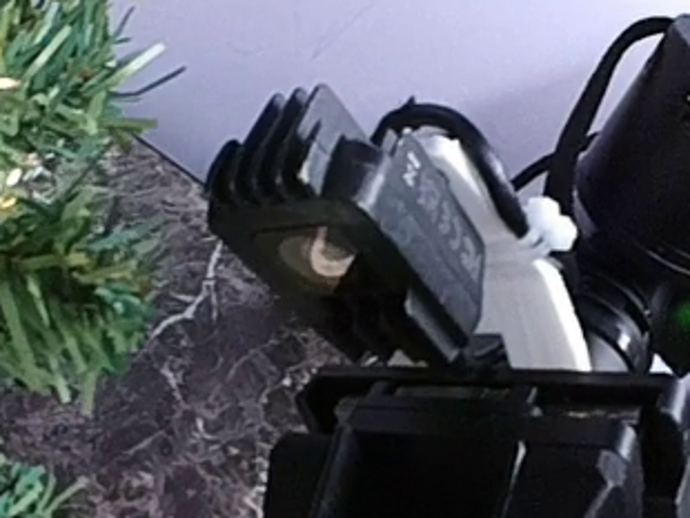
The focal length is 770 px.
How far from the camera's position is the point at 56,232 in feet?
0.366

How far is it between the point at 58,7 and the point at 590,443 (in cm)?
13.3

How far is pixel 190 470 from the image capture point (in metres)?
0.425

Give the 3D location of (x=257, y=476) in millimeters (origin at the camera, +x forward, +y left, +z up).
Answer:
(451, 54, -132)

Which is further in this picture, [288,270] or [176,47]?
[176,47]

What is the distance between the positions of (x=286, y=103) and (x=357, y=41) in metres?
0.558

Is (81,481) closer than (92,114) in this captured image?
No

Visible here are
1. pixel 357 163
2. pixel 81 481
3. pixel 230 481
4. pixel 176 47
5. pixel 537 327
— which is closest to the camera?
pixel 357 163

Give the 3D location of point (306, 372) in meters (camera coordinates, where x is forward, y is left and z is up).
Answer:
(0.554, 0.029, -0.083)

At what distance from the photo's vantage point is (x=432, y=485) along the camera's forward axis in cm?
16.7

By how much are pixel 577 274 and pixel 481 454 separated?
8.5cm

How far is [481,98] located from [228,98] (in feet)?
0.776

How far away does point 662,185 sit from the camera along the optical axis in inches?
7.59

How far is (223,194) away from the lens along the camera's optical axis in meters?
0.132

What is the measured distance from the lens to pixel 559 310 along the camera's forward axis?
165 mm

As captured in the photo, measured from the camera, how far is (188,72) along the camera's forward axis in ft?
2.332

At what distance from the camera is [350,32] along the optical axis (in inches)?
25.98

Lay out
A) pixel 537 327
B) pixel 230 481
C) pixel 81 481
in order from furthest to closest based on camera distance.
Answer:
pixel 230 481
pixel 81 481
pixel 537 327

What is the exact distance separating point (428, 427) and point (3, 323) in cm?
9.4

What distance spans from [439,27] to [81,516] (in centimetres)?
48.5

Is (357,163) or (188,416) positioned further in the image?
(188,416)

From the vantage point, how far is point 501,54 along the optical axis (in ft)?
2.082

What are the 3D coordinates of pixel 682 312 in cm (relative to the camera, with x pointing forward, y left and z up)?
(25.0, -11.9, -1.7)
